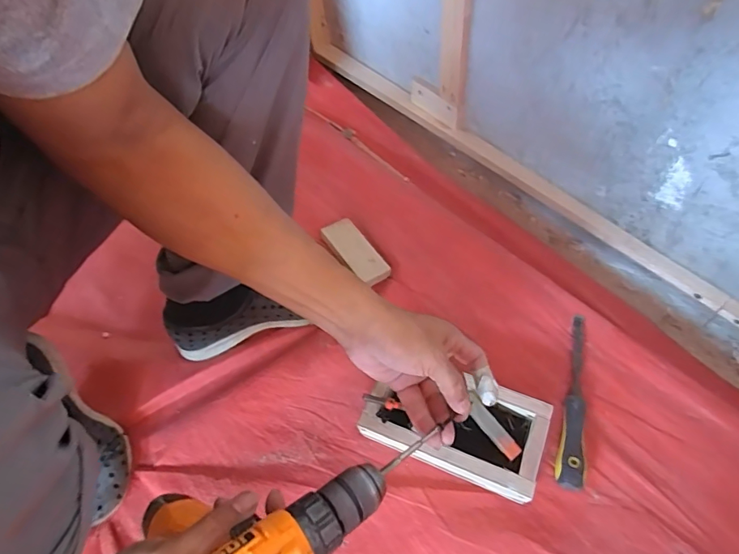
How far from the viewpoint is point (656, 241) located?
0.664 meters

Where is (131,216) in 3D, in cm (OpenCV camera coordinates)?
(-19.2, -4.9, 39.6)

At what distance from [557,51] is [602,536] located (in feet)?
2.019

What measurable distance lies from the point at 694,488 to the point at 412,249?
47.6cm

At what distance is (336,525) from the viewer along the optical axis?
34.8 cm

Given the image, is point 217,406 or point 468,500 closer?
point 468,500

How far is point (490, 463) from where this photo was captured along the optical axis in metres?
0.515

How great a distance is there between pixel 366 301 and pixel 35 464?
27.7 cm

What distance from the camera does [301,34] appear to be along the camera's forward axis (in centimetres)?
45.7

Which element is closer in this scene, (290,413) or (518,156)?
(290,413)

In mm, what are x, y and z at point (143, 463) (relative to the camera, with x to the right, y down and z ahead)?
(-280, 233, 607)

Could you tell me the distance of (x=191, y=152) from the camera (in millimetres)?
388

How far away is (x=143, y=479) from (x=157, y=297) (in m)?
0.271

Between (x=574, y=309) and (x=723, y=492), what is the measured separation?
0.274 metres

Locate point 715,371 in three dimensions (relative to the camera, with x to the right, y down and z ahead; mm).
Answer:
(510, 139, 650)

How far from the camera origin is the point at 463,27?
0.722 meters

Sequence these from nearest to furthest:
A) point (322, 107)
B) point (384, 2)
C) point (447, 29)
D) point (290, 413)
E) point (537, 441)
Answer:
1. point (537, 441)
2. point (290, 413)
3. point (447, 29)
4. point (384, 2)
5. point (322, 107)

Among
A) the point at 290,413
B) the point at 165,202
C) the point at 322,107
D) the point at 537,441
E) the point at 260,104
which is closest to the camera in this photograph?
the point at 165,202

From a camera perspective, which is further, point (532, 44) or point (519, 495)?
point (532, 44)

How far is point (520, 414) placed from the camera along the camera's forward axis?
0.551 m

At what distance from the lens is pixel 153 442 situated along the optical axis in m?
0.621

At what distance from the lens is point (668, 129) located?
21.91 inches

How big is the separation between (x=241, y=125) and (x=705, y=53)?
49.0cm
